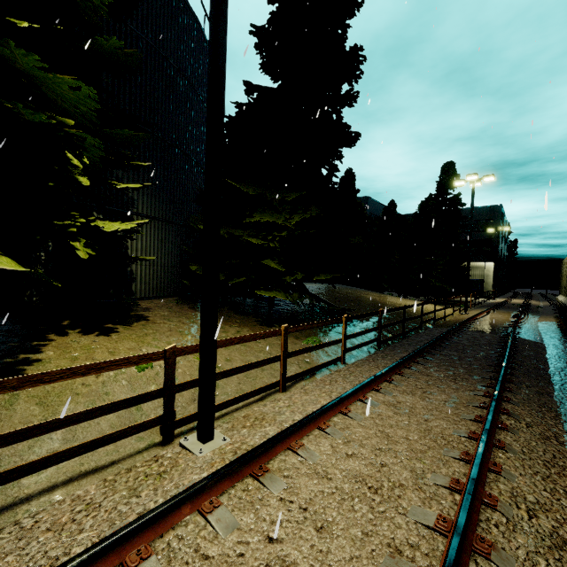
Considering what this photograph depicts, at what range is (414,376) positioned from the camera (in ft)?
22.9

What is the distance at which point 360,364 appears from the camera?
7941 mm

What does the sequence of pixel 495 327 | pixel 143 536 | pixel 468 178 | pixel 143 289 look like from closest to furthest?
pixel 143 536, pixel 143 289, pixel 495 327, pixel 468 178

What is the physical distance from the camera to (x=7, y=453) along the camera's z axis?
11.5ft

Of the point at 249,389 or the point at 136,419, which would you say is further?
the point at 249,389

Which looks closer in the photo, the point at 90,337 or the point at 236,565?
the point at 236,565

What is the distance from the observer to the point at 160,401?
517cm

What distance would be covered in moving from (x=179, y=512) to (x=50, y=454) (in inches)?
65.7

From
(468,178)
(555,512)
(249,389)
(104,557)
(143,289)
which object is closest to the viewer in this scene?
(104,557)

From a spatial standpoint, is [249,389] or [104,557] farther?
[249,389]

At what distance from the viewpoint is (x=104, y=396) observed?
15.5 feet

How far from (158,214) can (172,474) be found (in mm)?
9720

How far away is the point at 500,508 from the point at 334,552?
189cm

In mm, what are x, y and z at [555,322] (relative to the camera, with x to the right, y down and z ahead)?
(17282, 2445, 17984)

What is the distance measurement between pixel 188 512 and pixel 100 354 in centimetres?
402

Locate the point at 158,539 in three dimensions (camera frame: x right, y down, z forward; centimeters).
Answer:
(-110, 225, 248)

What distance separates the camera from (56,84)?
457 cm

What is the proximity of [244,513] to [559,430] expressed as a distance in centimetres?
547

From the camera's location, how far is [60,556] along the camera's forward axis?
90.4 inches

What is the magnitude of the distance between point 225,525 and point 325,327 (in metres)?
8.15

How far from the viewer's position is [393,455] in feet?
12.5

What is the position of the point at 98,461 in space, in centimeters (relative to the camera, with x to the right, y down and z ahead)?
(-240, 231, 369)

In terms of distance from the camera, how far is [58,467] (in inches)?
138
